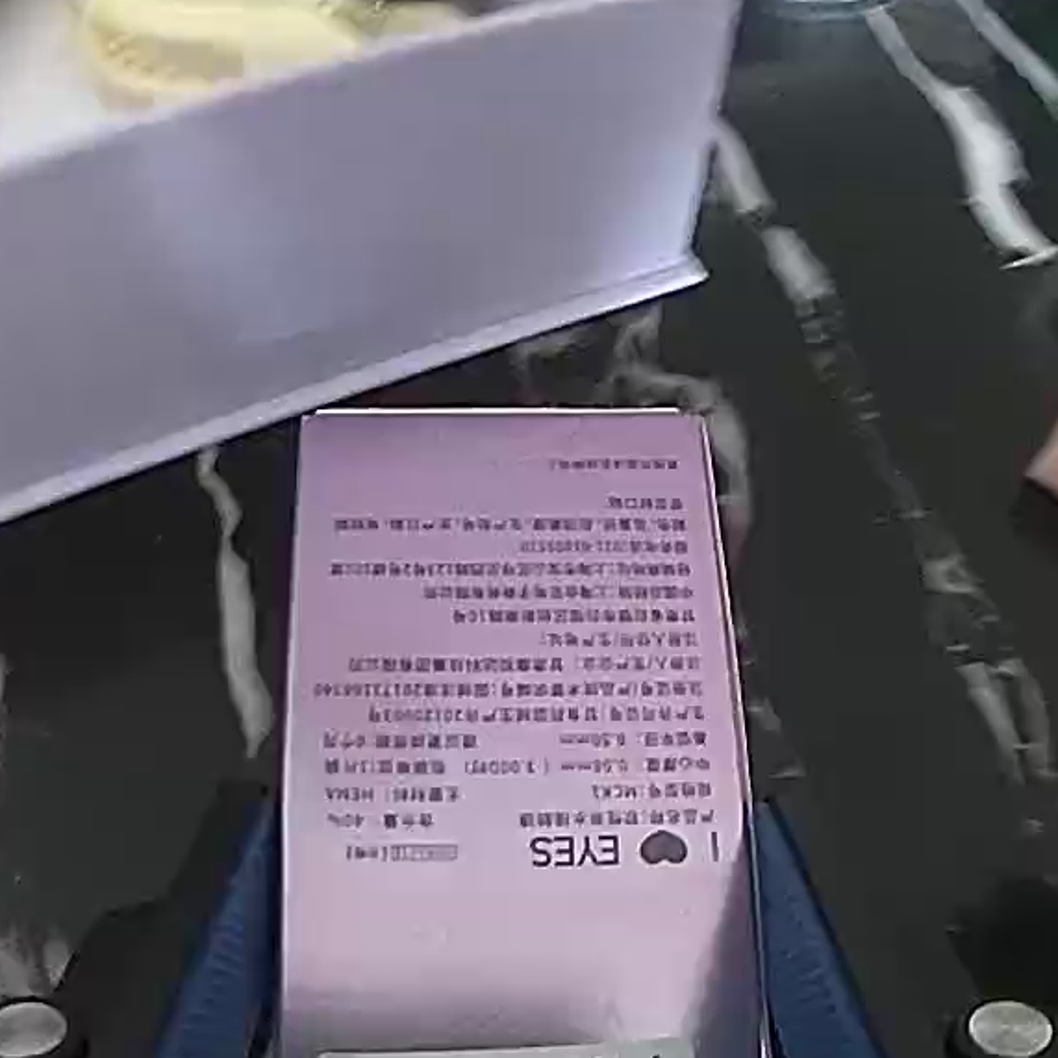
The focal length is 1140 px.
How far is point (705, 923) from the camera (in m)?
0.11
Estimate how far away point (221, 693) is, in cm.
14.2
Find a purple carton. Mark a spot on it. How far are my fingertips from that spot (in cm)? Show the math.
Where the fingertips would meet: at (501, 812), depth ~ 13.1 cm
Purple carton: at (525, 995), depth ~ 10.4 cm
Ahead = object depth - fingertip depth = 10.4 - 13.1 = -2.7 cm
Right of the fingertips ~ 0.2 cm
Down from the fingertips ~ 1.2 cm
Distance = sqrt(ahead**2 + right**2 + down**2) = sqrt((-2.7)**2 + 0.2**2 + 1.2**2) = 3.0 cm
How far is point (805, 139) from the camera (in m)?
0.20
